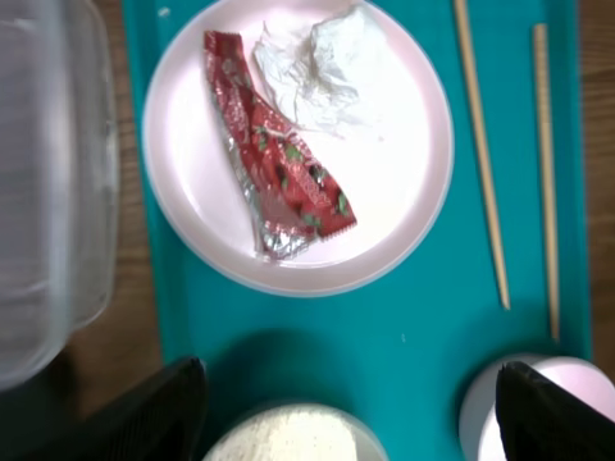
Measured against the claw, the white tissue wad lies left.
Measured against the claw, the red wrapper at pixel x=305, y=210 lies left.
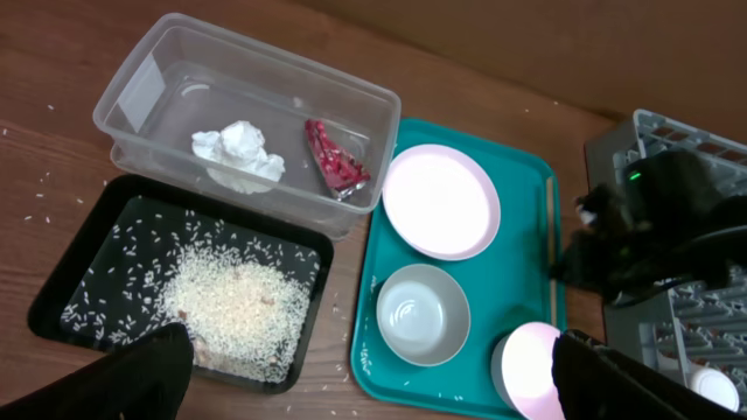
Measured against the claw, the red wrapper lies left.
